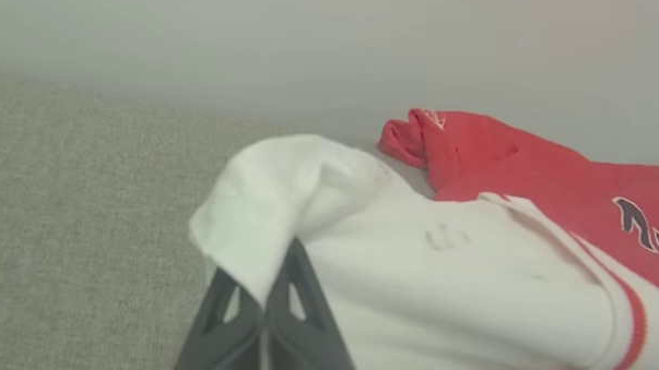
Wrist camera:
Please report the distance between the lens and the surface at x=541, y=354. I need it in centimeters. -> ~13.3 centimeters
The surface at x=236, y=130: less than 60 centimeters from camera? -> Yep
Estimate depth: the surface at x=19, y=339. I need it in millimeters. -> ~165 millimeters
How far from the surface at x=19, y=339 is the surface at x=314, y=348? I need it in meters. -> ~0.138 meters
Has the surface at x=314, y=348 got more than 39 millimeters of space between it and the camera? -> Yep
